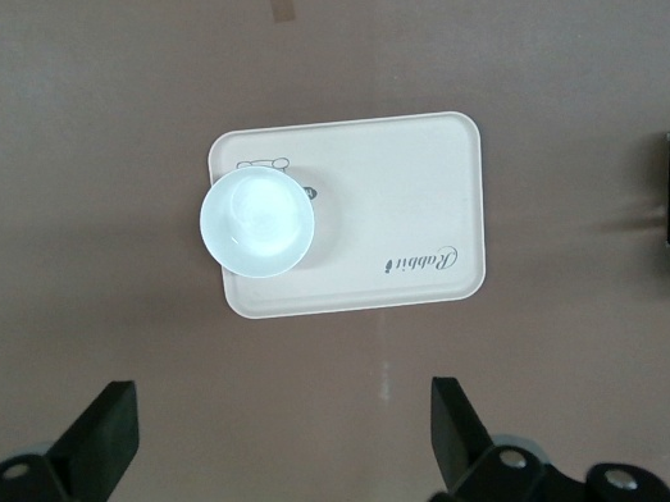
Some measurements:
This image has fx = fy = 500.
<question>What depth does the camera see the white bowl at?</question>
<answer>about 55.7 cm</answer>
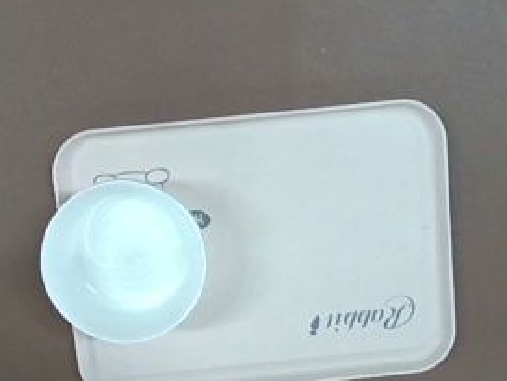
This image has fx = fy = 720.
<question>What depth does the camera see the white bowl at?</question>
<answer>about 55.7 cm</answer>
